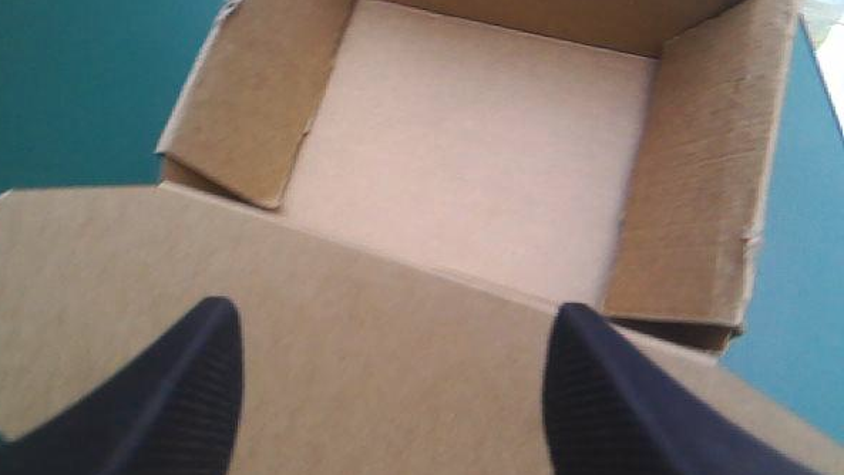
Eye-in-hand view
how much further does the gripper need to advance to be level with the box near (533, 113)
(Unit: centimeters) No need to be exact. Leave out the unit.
33
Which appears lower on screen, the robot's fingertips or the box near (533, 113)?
the robot's fingertips
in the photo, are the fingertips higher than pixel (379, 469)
yes
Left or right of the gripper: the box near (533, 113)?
right
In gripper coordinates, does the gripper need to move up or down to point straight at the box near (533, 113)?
down
